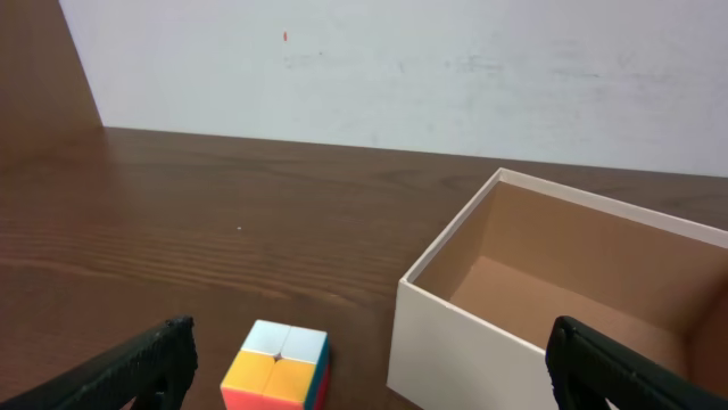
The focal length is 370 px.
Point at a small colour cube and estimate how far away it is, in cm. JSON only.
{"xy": [276, 377], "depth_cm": 20.9}
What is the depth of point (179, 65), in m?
0.59
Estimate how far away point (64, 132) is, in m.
0.60
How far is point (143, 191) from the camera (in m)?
0.47
